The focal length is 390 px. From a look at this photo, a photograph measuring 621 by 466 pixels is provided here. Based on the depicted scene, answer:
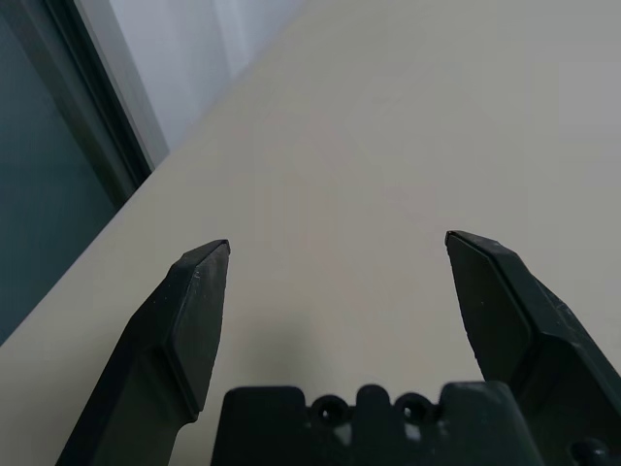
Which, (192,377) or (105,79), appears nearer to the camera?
(192,377)

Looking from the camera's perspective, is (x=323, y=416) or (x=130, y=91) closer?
(x=323, y=416)

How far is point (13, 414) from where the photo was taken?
20.6 cm

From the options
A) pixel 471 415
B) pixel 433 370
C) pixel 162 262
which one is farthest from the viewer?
pixel 162 262

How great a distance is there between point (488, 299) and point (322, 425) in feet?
0.195

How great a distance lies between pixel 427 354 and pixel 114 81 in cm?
129.4

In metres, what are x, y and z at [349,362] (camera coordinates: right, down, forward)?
(0.021, 0.070, 0.211)

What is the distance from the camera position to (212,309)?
4.23 inches

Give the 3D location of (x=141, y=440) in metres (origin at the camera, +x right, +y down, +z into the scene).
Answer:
(-0.034, 0.040, 0.075)

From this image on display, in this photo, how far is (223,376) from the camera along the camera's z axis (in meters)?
0.212

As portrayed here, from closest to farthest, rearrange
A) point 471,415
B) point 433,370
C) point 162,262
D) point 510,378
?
1. point 471,415
2. point 510,378
3. point 433,370
4. point 162,262

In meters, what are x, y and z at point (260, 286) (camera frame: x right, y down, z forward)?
(-0.035, 0.035, 0.261)

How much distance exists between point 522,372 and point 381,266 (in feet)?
0.598

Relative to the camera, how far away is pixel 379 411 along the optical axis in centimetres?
6.2

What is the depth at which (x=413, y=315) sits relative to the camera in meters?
0.232

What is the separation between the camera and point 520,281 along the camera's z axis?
0.093 meters

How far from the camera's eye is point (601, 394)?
0.221ft

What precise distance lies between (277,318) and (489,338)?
15.9 cm

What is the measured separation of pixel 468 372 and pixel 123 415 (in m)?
0.179

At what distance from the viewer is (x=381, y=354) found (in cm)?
21.3

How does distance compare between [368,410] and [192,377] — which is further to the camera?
[192,377]

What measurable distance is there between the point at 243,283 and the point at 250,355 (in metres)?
0.058

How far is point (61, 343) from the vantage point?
0.784 feet
